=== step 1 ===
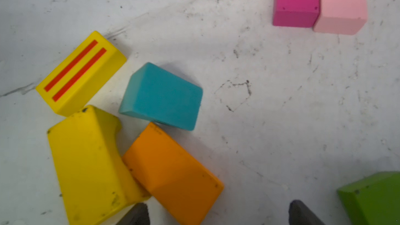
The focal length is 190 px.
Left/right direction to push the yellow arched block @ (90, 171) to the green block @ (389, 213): right.
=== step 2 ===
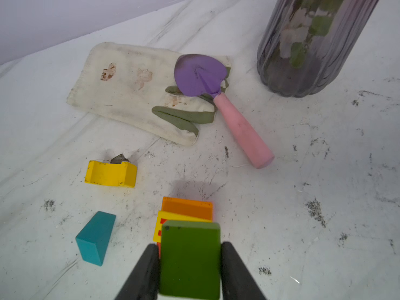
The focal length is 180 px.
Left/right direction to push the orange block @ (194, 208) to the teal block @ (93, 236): left.
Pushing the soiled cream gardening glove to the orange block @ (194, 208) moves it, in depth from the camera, closer
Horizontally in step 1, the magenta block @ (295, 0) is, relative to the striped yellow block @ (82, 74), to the right.
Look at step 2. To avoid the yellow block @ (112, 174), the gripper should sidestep right.
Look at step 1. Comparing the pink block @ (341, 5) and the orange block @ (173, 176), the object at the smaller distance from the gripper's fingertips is the orange block.
